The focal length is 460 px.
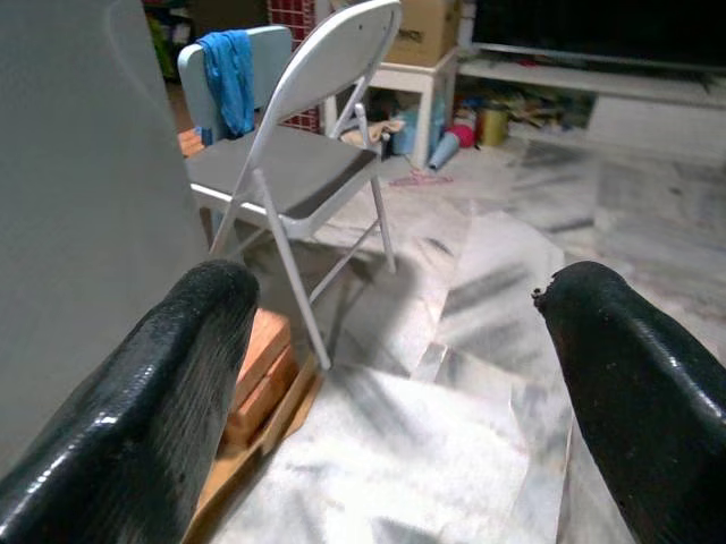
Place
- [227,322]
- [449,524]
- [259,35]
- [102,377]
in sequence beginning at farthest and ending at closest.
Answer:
[259,35]
[449,524]
[227,322]
[102,377]

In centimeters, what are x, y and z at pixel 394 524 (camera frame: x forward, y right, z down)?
(82.8, 5.5, 46.3)

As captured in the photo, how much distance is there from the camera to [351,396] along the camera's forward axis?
103.6 cm

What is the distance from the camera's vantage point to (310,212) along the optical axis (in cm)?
90.1

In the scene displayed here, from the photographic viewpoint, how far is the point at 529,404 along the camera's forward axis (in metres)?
1.029

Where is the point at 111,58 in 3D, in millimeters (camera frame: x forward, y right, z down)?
(538, -295, -245)

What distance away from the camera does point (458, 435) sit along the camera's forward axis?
0.964 metres

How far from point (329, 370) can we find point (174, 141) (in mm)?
629

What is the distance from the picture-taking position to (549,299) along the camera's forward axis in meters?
0.102

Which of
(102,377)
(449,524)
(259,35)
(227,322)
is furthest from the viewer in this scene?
(259,35)

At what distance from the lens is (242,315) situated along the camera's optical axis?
0.091 meters

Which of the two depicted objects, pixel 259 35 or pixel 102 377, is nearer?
pixel 102 377

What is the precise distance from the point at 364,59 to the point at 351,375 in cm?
69.7

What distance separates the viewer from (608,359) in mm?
77

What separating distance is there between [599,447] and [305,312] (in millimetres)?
924

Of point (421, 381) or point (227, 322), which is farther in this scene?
point (421, 381)

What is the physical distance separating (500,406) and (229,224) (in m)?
0.707

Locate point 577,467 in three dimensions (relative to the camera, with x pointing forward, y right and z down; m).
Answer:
(0.918, 0.428, 0.400)

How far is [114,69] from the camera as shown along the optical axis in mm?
544

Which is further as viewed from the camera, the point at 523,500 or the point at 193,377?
the point at 523,500

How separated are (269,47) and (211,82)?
22.2 centimetres

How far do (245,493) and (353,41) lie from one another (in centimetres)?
85.4

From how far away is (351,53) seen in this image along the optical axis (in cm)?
85.1
